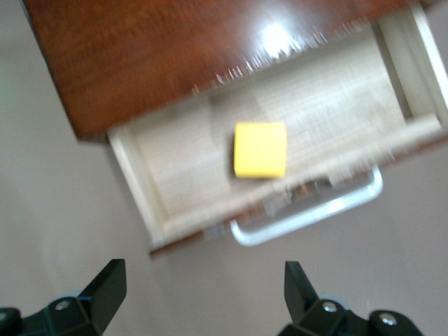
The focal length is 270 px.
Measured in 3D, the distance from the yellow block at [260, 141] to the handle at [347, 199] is 0.15 meters.
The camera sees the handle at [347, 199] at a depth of 0.34 meters.
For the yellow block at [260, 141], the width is 0.05 meters.
